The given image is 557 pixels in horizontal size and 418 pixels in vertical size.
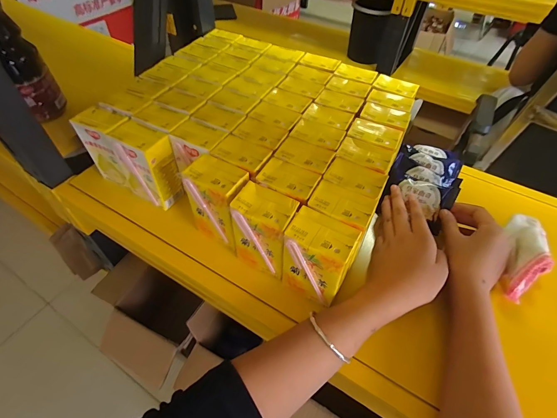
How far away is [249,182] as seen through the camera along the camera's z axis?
0.330 metres

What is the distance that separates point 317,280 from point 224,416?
0.143m

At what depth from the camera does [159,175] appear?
1.276 feet

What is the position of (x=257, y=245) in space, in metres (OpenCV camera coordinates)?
(-0.023, 0.040, 0.332)

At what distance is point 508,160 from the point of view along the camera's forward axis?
0.803 metres

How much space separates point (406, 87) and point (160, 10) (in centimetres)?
41.2

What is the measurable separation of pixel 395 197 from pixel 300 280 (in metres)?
0.180

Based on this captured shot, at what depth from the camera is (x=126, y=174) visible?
41.3 centimetres

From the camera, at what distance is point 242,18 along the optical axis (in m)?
1.790

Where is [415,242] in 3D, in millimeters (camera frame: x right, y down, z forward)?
(156, 39, 345)

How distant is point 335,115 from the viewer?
16.28 inches

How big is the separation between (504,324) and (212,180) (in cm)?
36.0

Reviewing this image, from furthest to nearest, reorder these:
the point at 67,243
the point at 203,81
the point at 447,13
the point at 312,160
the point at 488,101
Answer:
the point at 447,13, the point at 488,101, the point at 67,243, the point at 203,81, the point at 312,160

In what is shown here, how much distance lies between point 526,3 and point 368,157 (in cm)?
120.8

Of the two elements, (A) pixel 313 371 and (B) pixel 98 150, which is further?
(B) pixel 98 150

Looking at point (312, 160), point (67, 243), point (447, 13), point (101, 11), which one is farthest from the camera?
point (447, 13)

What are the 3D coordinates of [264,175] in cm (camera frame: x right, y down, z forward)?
(-1.6, -3.7, 33.7)

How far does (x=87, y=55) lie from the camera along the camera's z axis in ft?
3.048

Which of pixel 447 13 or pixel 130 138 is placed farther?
pixel 447 13

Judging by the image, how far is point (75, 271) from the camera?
734 millimetres

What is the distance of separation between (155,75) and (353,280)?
0.420 metres

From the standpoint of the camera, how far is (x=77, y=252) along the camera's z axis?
0.716 m

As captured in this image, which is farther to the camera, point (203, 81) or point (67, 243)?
point (67, 243)
